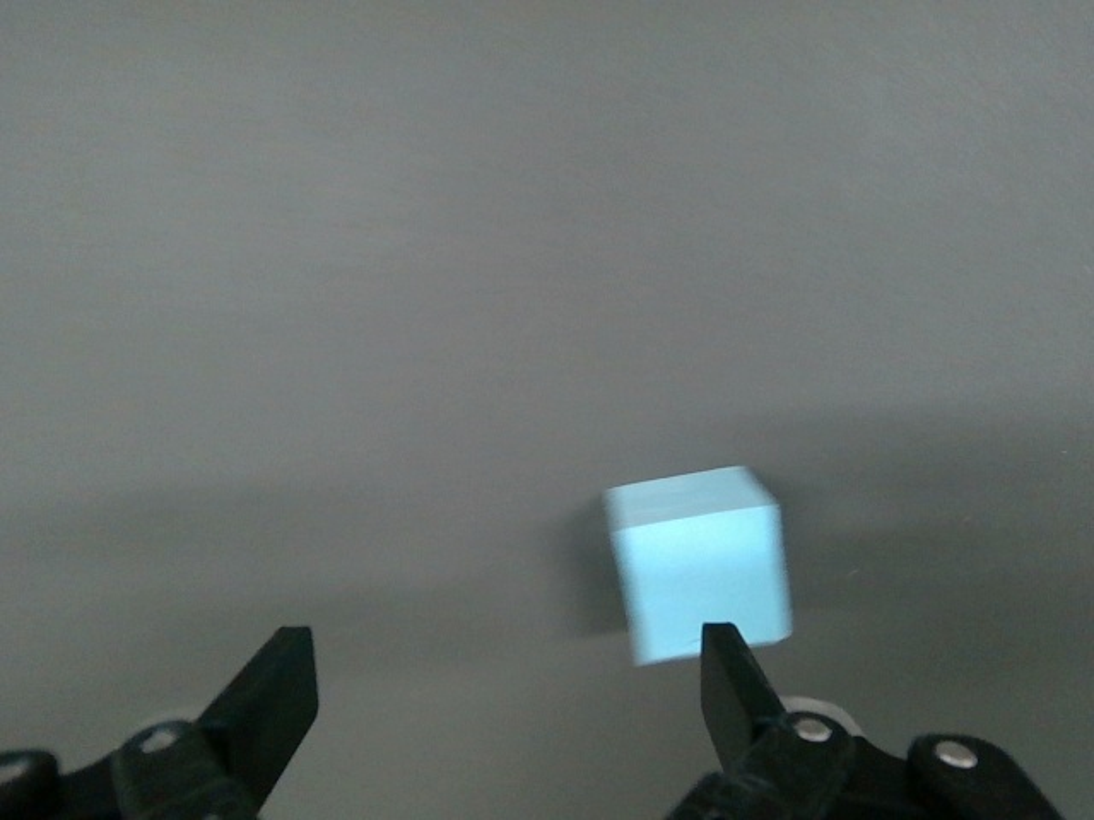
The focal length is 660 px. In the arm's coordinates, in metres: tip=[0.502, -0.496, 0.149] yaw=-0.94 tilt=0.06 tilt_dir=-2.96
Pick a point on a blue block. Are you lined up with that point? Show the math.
Blue block: pixel (696, 538)
Where the gripper would land: (540, 497)
Gap right in the picture ≈ 0.065 m
Gap up in the picture ≈ -0.001 m
Picture right, in the arm's axes = (cos(yaw), sin(yaw)) = (cos(-0.94), sin(-0.94)) = (0.590, -0.808)
Picture up, in the arm's axes = (-sin(yaw), cos(yaw)) = (0.808, 0.590)
Move = gap right × picture right + gap up × picture up = 0.065 × (0.590, -0.808) + (-0.001) × (0.808, 0.590) = (0.038, -0.053) m
New position = tip + move = (0.502, -0.496) + (0.038, -0.053) = (0.540, -0.549) m
Length of the move = √(0.038² + (-0.053)²) = 0.065 m
Lined up (within 0.02 m)? 0.065 ≥ 0.02, so no
